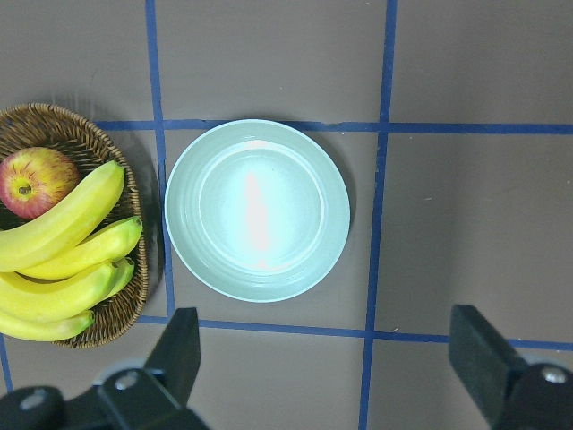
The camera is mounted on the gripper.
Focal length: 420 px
How distant is the spot at pixel (457, 186) from the spot at pixel (361, 208) (mm)? A rough figure will do. Tell me briefly.
Answer: Around 101 millimetres, point to point.
Tell me the distance between the camera and the spot at pixel (245, 306). (in mm) A rough figure will do. Answer in a sentence.
Answer: It's about 497 millimetres away.
Q: distance between the spot at pixel (54, 267) and the spot at pixel (245, 306) (mm)? A rough figure will do. Tell me briefly.
Answer: Around 209 millimetres.
